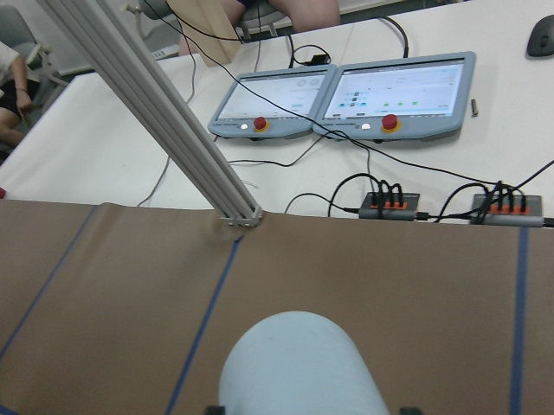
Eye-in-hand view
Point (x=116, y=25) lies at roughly 405 mm from the camera.
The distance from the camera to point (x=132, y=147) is 1160 mm.
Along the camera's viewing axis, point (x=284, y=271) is 589 mm out.
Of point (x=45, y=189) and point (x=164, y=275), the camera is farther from point (x=45, y=189).
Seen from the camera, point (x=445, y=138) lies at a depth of 745 mm.
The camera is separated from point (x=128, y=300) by 675 mm.
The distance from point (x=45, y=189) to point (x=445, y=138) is 1120 mm.
